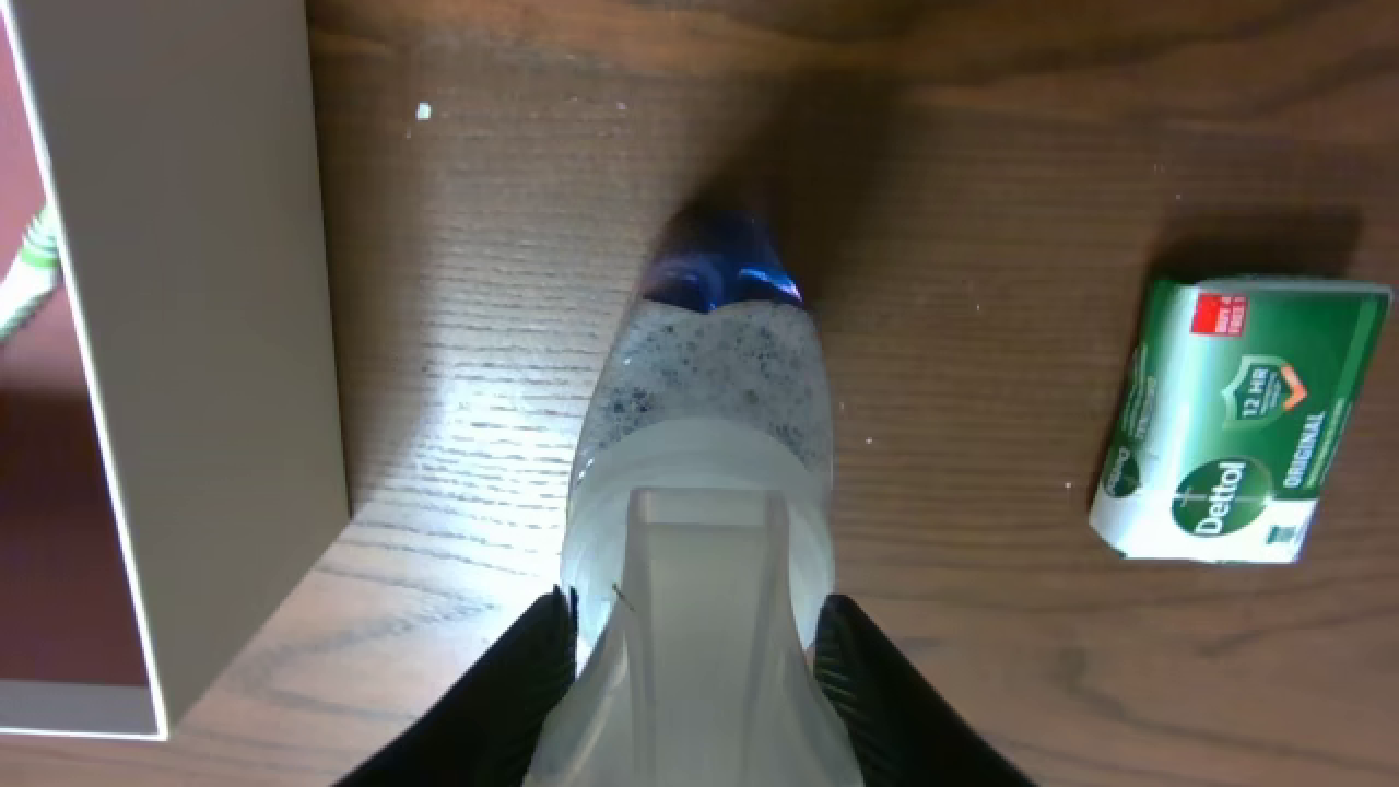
To be horizontally centred in the photo, the green packet would need to move left.
With the green packet as the reference, the bottle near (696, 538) lies to the left in the picture.
the depth move for the bottle to reach the green packet, relative to the camera, is farther
the on-screen vertical direction for getting the green packet to the bottle is down
